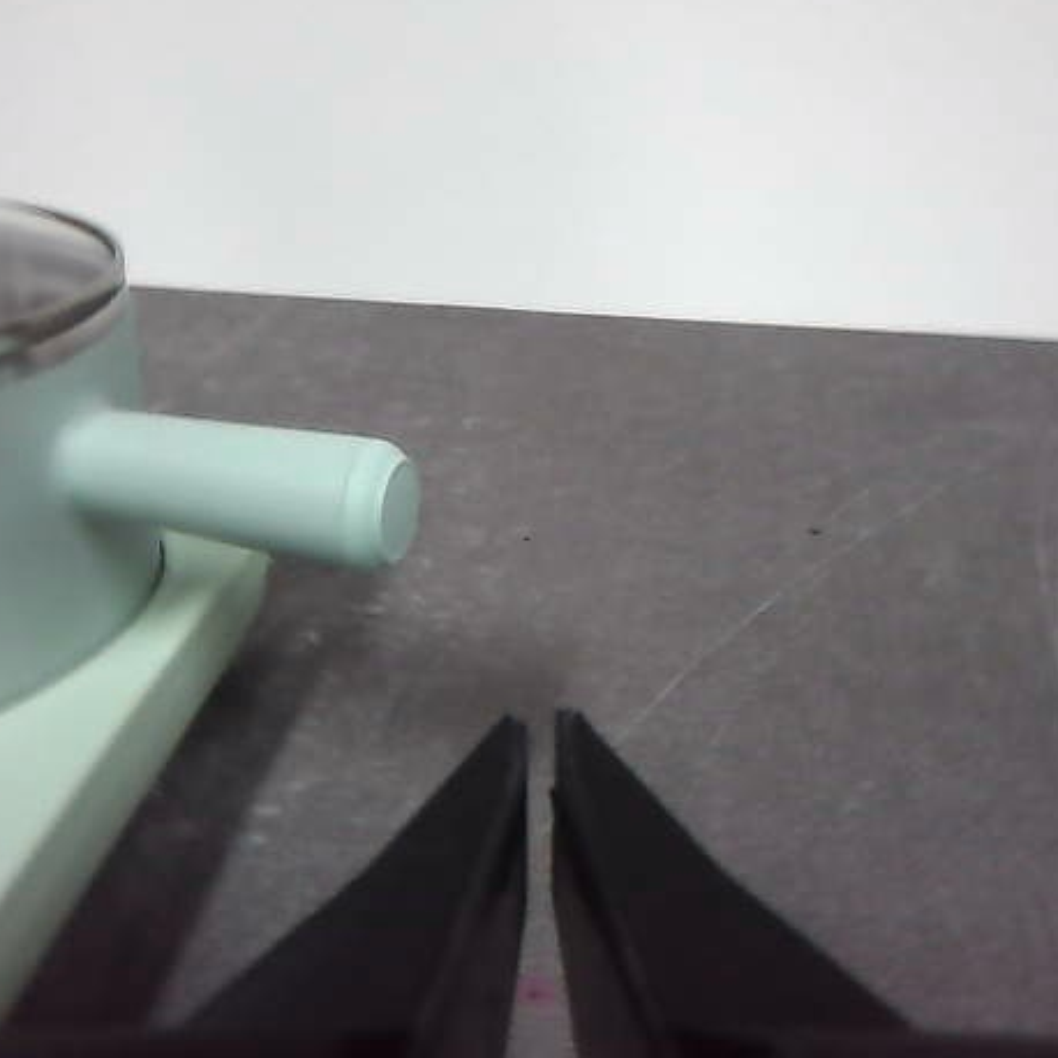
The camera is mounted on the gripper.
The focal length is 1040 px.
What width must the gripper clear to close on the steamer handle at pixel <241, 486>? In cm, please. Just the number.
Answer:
2.9
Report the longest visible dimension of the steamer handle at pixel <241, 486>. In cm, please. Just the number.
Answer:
8.9
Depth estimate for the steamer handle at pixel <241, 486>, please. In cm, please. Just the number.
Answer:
24.4
